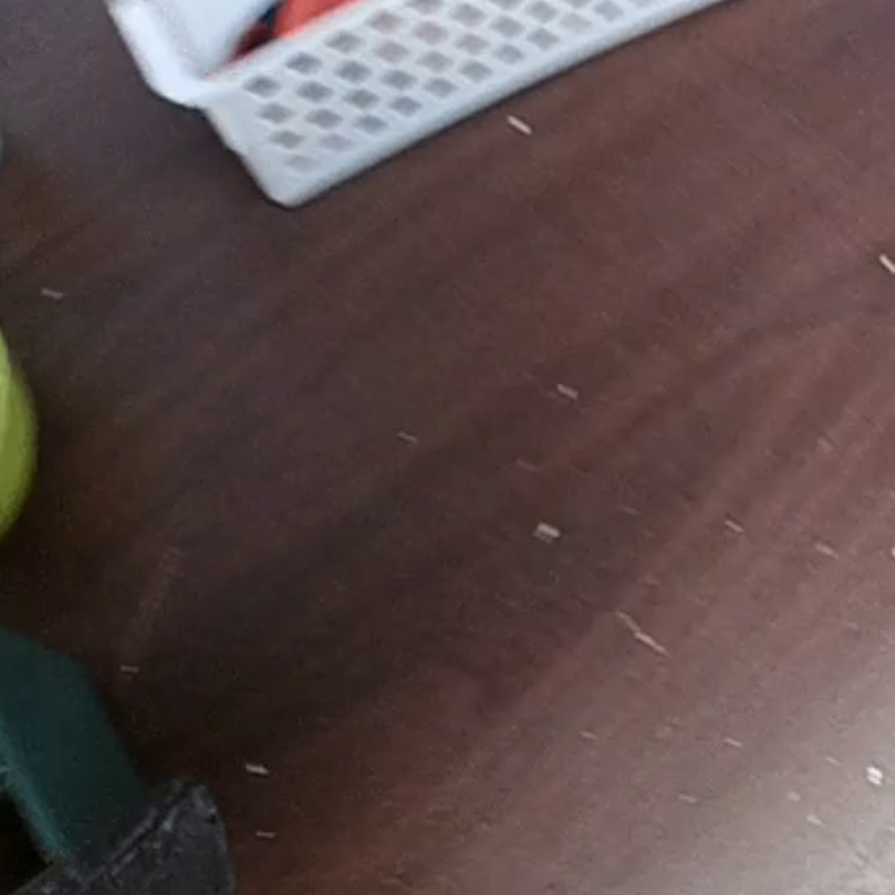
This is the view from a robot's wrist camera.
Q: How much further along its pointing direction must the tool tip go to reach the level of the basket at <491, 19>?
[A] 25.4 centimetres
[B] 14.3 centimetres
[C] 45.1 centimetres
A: A
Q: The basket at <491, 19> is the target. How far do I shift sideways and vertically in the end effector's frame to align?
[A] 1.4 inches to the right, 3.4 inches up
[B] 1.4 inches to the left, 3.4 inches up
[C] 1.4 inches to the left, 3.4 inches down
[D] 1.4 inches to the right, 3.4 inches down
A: B
